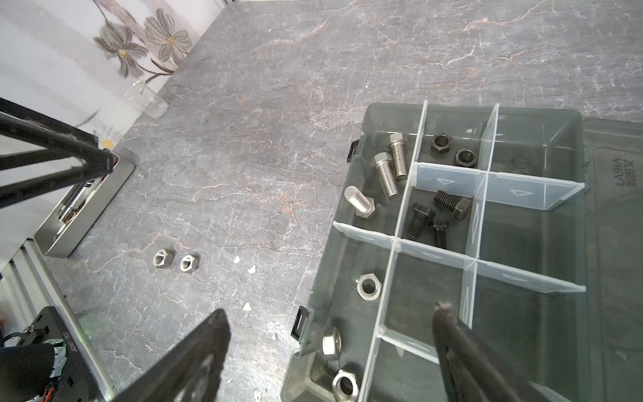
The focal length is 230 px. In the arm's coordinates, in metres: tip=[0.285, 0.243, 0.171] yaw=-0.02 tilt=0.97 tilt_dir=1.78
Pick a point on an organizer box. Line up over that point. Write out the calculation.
Organizer box: pixel (528, 320)
Spot straight below the gripper: (377, 321)
Offset right in the image ≈ 0.127 m
Offset up in the image ≈ 0.002 m
Image right, in the arm's axes = (cos(yaw), sin(yaw)) = (cos(-0.02), sin(-0.02)) = (1.000, -0.020)
Image up, in the arm's axes = (-sin(yaw), cos(yaw)) = (0.020, 1.000)
Move = offset right × image right + offset up × image up = 0.127 × (1.000, -0.020) + 0.002 × (0.020, 1.000) = (0.127, -0.001) m
Target = tip + move = (0.285, 0.243) + (0.127, -0.001) = (0.412, 0.242) m
Length of the move = √(0.127² + (-0.001)²) = 0.127 m
Lined up to begin with (within 0.02 m)? 0.127 ≥ 0.02, so no
